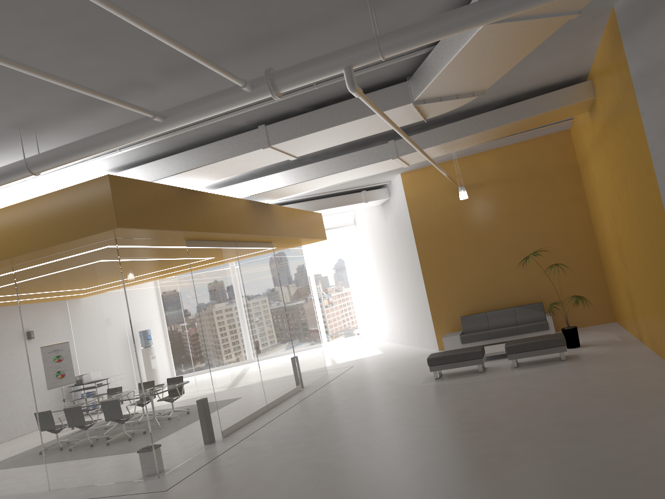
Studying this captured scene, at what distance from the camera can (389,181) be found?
1530 centimetres

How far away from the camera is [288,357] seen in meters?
12.3

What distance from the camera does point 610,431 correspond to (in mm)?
5861

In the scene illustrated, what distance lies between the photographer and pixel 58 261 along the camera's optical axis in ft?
26.9

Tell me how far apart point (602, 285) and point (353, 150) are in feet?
21.7

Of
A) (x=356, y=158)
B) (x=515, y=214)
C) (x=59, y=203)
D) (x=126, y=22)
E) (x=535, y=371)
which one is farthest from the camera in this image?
(x=515, y=214)

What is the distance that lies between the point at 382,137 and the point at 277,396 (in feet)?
17.8

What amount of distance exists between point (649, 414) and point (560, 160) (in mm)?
8322

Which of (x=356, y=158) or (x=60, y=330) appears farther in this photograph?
(x=356, y=158)

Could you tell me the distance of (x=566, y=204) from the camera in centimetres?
1322

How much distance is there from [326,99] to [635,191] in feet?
14.2

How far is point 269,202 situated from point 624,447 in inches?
412

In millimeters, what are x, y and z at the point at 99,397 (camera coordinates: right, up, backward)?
(-3218, -2051, -7961)

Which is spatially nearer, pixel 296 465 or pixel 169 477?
pixel 296 465

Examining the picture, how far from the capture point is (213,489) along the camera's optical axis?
6669 mm

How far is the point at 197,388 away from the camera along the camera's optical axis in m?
8.92

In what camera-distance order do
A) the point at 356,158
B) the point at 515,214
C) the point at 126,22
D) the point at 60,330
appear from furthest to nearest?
the point at 515,214 > the point at 356,158 > the point at 60,330 > the point at 126,22

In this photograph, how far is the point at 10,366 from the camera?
848 cm

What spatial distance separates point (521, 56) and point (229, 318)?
21.3ft

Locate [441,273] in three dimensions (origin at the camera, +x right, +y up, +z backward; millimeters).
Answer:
(2670, -582, -14136)

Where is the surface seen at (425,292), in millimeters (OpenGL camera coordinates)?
(2303, -1059, -14333)

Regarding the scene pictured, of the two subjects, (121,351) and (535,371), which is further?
(535,371)

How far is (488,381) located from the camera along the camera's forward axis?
947cm
